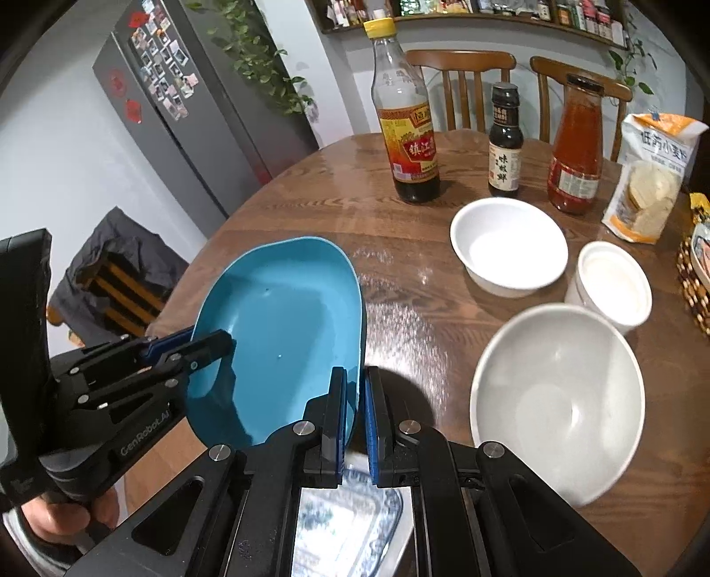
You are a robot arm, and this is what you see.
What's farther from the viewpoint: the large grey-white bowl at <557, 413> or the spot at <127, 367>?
Comparing the large grey-white bowl at <557, 413> with the spot at <127, 367>, the object at greater depth is the large grey-white bowl at <557, 413>.
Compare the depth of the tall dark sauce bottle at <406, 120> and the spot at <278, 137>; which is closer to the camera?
Comparing the tall dark sauce bottle at <406, 120> with the spot at <278, 137>, the nearer to the camera is the tall dark sauce bottle at <406, 120>.
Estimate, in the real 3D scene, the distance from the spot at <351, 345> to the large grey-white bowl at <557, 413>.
distance from the spot at <351, 345> to the large grey-white bowl at <557, 413> is roughly 17.4 cm
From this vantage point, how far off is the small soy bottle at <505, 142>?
The depth of the small soy bottle at <505, 142> is 23.6 cm.
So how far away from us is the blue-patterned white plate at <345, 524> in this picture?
Seen from the camera, the blue-patterned white plate at <345, 524> lies at a depth of 15.9 cm.
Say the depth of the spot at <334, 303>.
The camera is separated from the spot at <334, 303> by 15.7 cm.
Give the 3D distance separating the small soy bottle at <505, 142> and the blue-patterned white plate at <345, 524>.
The blue-patterned white plate at <345, 524> lies at a distance from the small soy bottle at <505, 142> of about 40.2 cm.
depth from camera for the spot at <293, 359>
The depth at the spot at <293, 359> is 15.1 cm.
